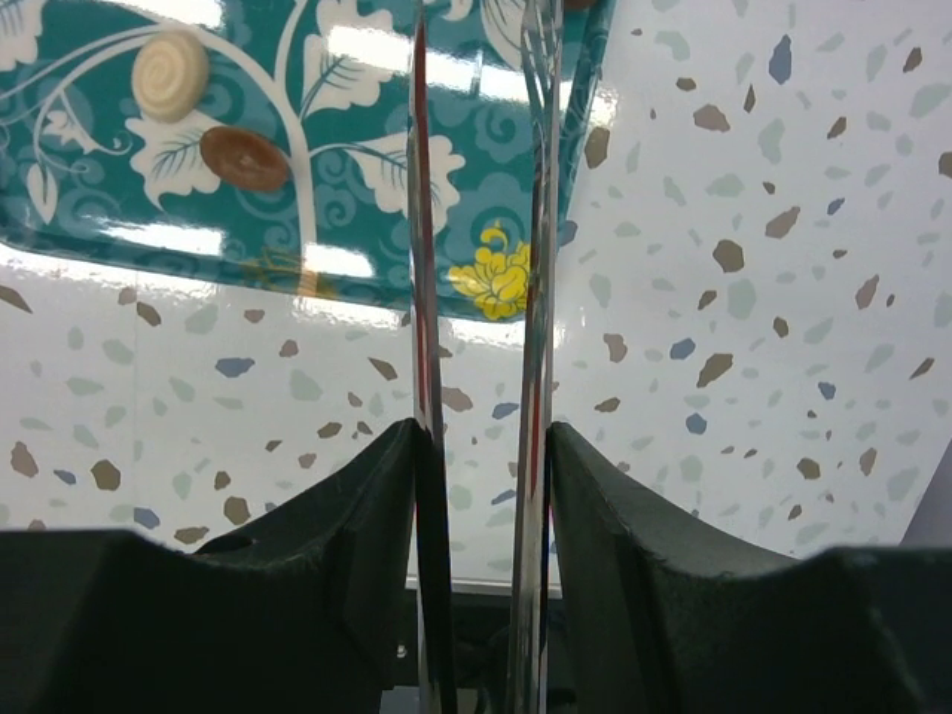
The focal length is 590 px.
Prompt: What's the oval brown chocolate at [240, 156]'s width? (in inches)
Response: 1 inch

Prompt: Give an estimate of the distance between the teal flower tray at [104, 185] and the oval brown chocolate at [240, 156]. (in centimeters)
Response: 7 centimeters

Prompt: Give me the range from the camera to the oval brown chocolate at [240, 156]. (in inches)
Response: 10 inches

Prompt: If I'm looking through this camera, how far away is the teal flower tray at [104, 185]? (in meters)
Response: 0.27 meters

